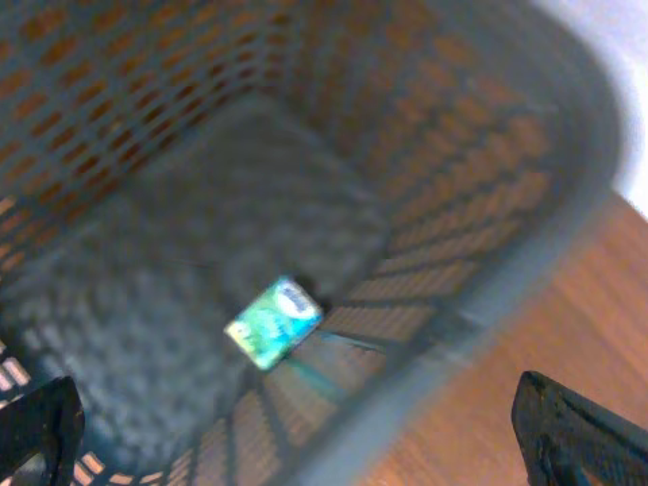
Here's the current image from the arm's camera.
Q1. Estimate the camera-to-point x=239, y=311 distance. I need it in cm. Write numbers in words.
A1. Forty-two centimetres

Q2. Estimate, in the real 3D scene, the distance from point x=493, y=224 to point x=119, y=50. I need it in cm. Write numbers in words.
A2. Twenty-seven centimetres

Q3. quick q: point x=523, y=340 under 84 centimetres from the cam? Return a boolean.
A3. True

